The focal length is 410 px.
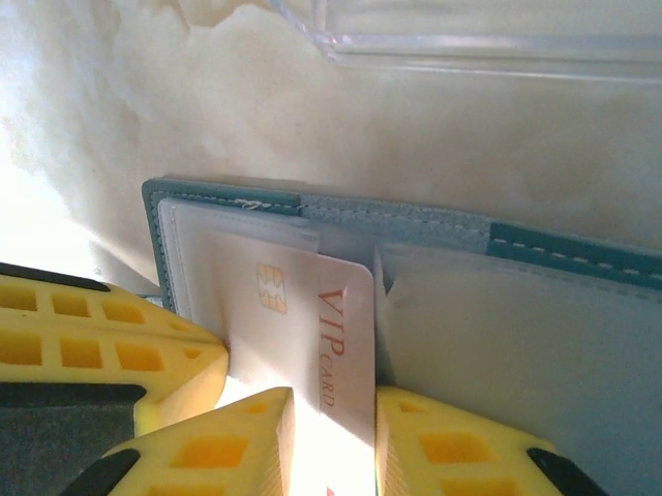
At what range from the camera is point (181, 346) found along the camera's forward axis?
0.101 meters

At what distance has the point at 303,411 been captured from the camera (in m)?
0.102

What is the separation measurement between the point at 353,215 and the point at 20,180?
0.169 metres

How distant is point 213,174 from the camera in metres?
0.107

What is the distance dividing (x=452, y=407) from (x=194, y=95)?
0.093 metres

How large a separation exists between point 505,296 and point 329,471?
66 millimetres

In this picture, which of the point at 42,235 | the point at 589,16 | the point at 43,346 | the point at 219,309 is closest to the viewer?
the point at 589,16

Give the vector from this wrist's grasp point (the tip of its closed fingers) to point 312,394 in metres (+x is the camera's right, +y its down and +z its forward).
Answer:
(-0.005, -0.001, 0.005)

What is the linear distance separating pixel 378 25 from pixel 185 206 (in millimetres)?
65

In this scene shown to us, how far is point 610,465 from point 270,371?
0.241 feet

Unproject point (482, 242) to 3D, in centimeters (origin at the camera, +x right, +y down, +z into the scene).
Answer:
(2.6, -0.2, 7.0)

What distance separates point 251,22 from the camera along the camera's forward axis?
0.086 meters

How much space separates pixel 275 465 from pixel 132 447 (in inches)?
0.92

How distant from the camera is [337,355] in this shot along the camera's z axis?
3.52 inches

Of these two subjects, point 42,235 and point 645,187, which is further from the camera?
point 42,235

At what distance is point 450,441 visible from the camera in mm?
71

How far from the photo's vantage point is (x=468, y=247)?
0.235ft

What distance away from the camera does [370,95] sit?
7.7cm

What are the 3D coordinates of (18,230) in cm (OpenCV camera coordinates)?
(-15.2, -1.0, 19.5)

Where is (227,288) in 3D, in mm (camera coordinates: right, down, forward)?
(-27, 9, 106)

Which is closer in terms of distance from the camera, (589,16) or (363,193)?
(589,16)

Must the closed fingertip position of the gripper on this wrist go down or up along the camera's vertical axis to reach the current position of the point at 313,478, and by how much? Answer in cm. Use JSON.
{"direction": "down", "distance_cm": 2.5}

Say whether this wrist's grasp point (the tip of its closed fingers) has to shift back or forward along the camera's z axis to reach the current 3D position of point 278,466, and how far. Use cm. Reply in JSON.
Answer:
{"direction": "back", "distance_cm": 2.2}

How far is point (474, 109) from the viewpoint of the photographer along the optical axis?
0.068m

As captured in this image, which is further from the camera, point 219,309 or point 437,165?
point 219,309

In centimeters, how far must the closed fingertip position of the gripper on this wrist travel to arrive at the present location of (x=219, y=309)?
4.0

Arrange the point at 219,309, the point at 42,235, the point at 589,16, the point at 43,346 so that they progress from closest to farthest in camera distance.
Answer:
the point at 589,16 → the point at 43,346 → the point at 219,309 → the point at 42,235
